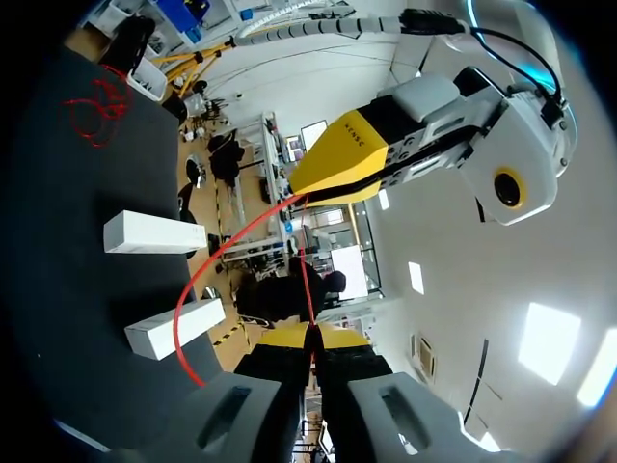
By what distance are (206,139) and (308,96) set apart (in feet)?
5.510

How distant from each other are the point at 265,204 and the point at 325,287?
9.023ft

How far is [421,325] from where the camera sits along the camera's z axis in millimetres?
3362

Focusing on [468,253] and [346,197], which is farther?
[468,253]

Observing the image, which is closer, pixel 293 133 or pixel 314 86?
pixel 314 86

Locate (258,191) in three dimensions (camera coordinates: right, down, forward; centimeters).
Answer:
(-107.0, -87.1, 380.3)

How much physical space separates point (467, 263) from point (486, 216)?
2.241 ft

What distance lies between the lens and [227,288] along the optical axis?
6.586ft

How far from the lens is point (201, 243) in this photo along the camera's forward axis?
0.496m

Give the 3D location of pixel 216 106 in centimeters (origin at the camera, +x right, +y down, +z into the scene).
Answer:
(-137.3, -182.7, 220.0)

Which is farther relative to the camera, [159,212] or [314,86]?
[314,86]

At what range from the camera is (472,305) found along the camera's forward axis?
5.580 ft

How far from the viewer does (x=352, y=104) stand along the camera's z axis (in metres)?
3.017

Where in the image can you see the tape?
(184, 293)

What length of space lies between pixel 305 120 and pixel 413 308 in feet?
14.367

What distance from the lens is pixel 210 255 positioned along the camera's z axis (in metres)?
1.835

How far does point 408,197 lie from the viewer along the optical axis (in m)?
3.225

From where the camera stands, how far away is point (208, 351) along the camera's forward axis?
20.24 inches
